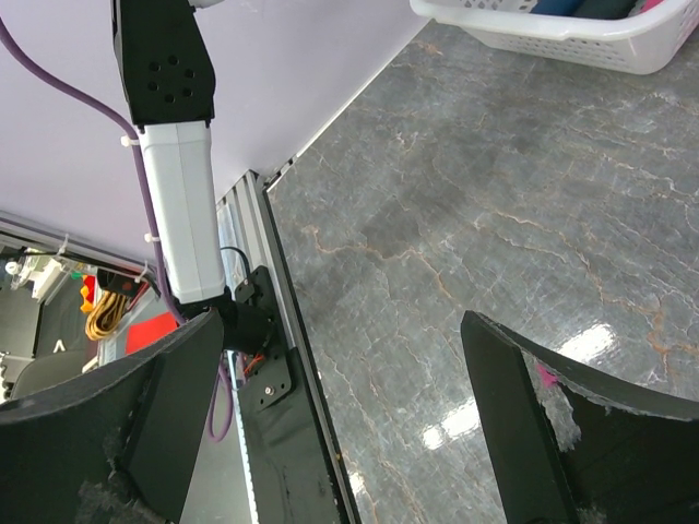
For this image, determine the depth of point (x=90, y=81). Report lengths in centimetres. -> 56.6cm
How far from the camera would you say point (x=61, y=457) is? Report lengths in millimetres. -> 66mm
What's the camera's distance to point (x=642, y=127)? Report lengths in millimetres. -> 349mm
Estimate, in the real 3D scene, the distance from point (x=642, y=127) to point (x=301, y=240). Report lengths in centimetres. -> 40.2cm
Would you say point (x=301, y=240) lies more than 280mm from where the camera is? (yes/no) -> Yes
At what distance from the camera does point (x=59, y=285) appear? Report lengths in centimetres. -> 128.9cm
